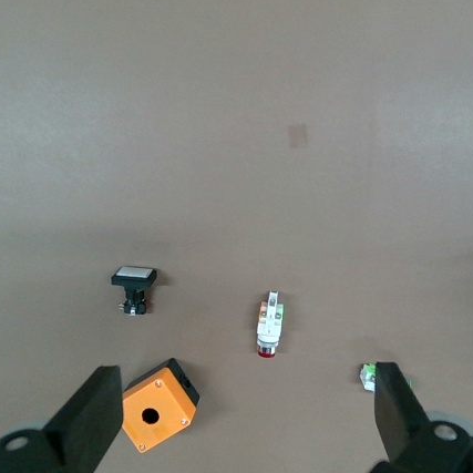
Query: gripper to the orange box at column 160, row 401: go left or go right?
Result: left
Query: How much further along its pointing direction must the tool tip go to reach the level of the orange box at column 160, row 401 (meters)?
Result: 0.347
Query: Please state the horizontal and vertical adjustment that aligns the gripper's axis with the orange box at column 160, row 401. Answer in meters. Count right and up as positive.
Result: (-0.136, -0.203)
